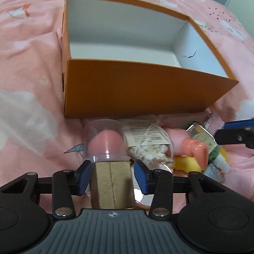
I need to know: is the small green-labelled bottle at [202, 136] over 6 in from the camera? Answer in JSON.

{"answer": true}

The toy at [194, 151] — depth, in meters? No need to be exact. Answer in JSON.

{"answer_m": 0.21}

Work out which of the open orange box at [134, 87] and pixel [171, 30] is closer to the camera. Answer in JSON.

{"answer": "open orange box at [134, 87]"}

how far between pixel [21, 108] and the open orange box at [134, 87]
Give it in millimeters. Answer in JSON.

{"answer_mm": 143}

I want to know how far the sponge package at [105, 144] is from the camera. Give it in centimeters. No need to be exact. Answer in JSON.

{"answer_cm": 20}

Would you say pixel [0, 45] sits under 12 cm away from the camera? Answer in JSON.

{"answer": false}

